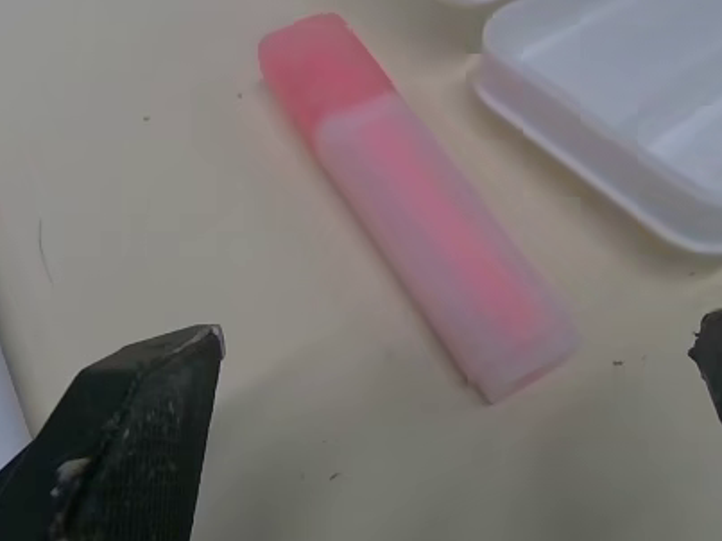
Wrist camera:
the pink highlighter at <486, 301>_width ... 0.026 metres
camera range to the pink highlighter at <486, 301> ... 0.153 metres
